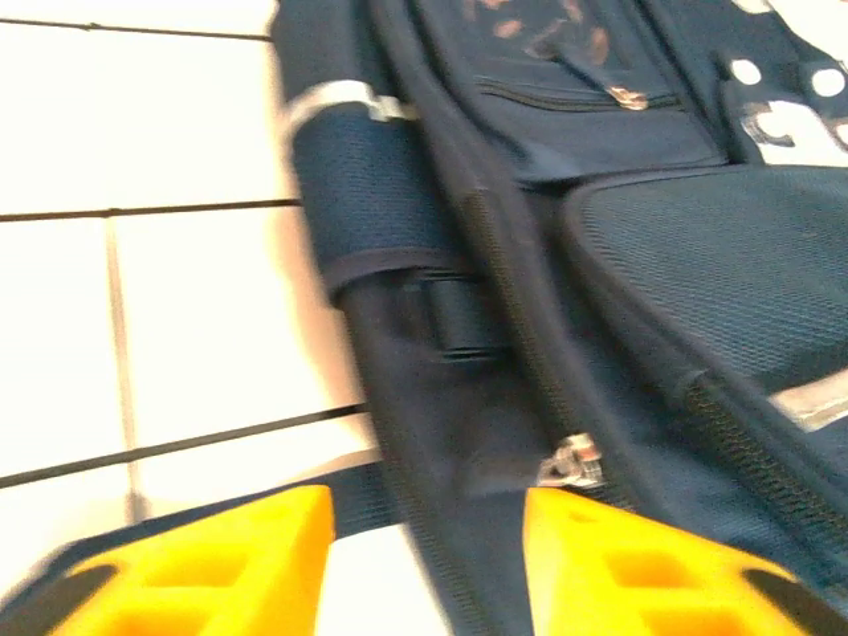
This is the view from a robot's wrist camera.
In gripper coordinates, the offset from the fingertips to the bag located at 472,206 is 0.6 inches right, 1.1 inches up and 4.2 inches forward.
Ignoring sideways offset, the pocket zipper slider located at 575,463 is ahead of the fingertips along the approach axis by 1.7 inches.
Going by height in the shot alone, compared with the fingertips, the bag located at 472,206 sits higher.
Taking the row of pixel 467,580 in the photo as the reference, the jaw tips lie above it.
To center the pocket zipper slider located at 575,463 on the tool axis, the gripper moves 1.6 inches right and 1.0 inches down.
